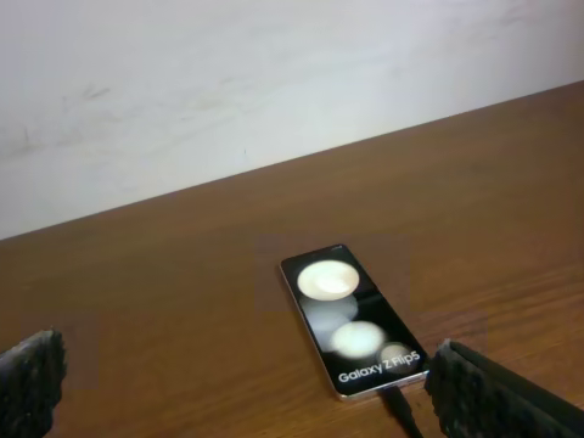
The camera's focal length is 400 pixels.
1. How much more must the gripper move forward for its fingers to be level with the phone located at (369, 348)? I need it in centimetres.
14.8
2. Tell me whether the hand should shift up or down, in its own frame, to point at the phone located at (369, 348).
down
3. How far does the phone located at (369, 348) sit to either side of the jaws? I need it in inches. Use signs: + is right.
3.3
